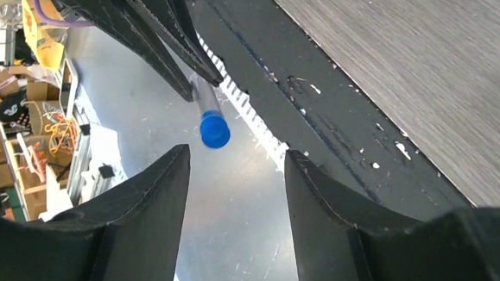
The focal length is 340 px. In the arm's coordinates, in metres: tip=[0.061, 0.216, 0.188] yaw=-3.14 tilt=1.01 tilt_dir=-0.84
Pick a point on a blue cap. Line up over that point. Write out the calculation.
Blue cap: at (213, 131)
Where the gripper would land: (400, 107)
Offset right in the picture ≈ -0.005 m
Offset up in the picture ≈ 0.010 m, after correcting for the viewing angle (in raw pixels, the point is below the landing spot)
Picture right, in the arm's axes = (cos(yaw), sin(yaw)) = (cos(-3.14), sin(-3.14)) = (-1.000, -0.002)
Picture up, in the arm's axes = (-sin(yaw), cos(yaw)) = (0.002, -1.000)
Move = offset right × picture right + offset up × picture up = -0.005 × (-1.000, -0.002) + 0.010 × (0.002, -1.000) = (0.005, -0.010) m
Goal = tip + move = (0.061, 0.216) + (0.005, -0.010) = (0.066, 0.206) m
Length of the move = √(0.005² + (-0.010)²) = 0.011 m
Lined up to begin with (within 0.02 m)? 0.011 < 0.02, so yes
